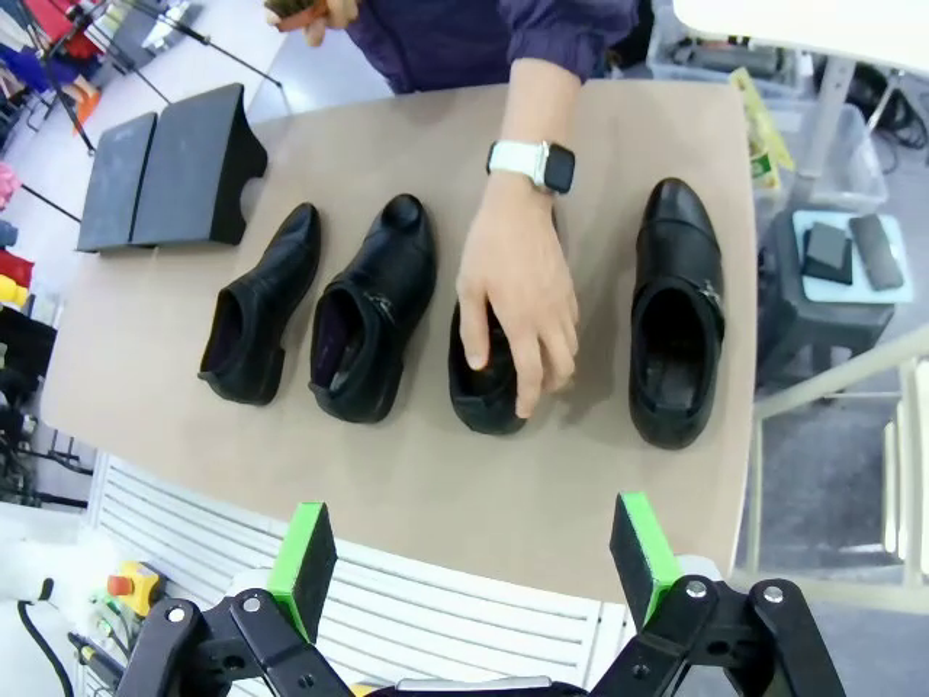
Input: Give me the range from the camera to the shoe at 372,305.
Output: 0.509 m
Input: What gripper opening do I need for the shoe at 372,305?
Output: 0.104 m
